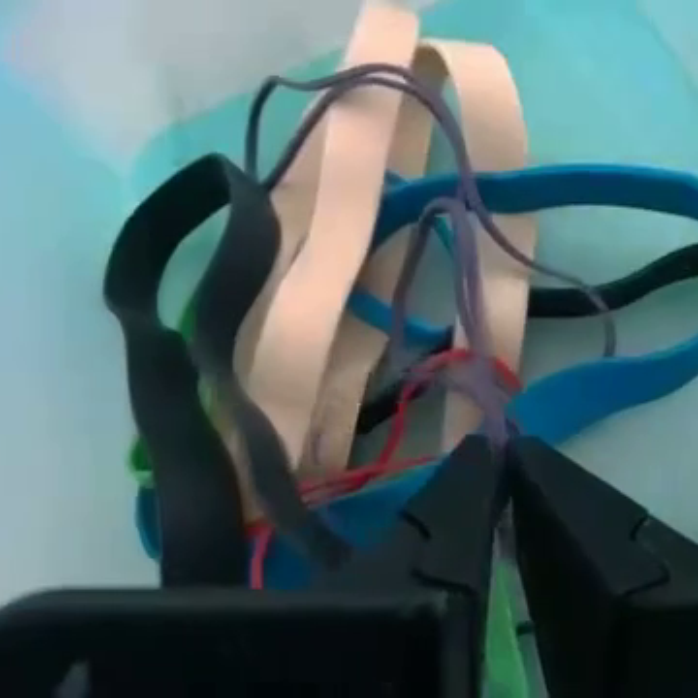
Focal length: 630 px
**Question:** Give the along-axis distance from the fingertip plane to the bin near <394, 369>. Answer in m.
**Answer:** About 0.044 m.

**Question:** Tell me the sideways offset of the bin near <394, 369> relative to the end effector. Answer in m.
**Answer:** Left: 0.021 m.

